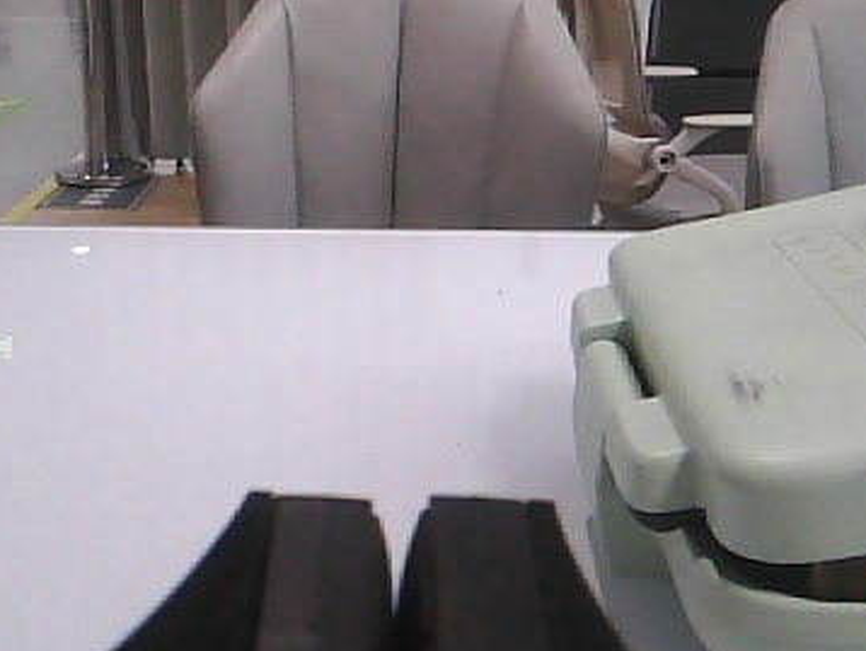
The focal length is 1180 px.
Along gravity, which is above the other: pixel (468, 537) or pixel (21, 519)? pixel (468, 537)
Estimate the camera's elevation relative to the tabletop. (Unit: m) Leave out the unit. 0.266
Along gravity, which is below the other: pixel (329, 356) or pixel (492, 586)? pixel (329, 356)
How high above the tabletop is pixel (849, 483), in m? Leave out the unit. 0.099
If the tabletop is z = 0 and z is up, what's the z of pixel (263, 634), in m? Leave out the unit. 0.210
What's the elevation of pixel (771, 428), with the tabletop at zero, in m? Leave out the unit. 0.104
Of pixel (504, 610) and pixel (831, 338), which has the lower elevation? pixel (831, 338)
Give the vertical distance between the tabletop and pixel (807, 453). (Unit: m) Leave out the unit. 0.104
